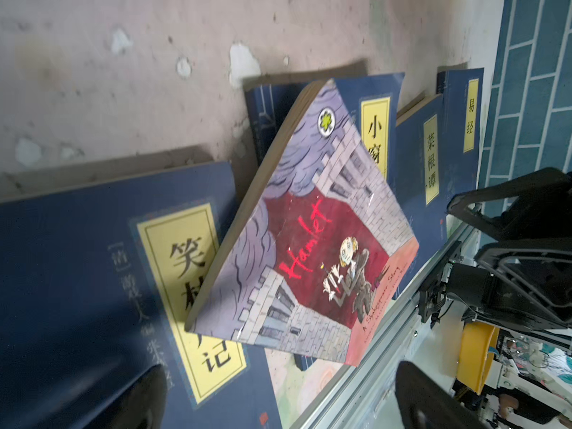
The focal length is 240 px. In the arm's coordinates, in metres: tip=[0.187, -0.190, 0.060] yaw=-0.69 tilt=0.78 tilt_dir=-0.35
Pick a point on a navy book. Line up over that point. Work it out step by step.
Navy book: pixel (419, 182)
Where the gripper would land: (233, 336)
Gap right in the picture ≈ 0.257 m
Gap up in the picture ≈ 0.063 m
Picture right, in the arm's axes = (cos(yaw), sin(yaw)) = (cos(-0.69), sin(-0.69)) = (0.771, -0.637)
Picture up, in the arm's axes = (-sin(yaw), cos(yaw)) = (0.637, 0.771)
Move = gap right * picture right + gap up * picture up = 0.257 * (0.771, -0.637) + 0.063 * (0.637, 0.771) = (0.238, -0.115) m
New position = tip + move = (0.187, -0.190) + (0.238, -0.115) = (0.425, -0.305) m
Length of the move = sqrt(0.238^2 + (-0.115)^2) = 0.264 m
Lined up before the move (within 0.02 m)? 0.264 >= 0.02, so no
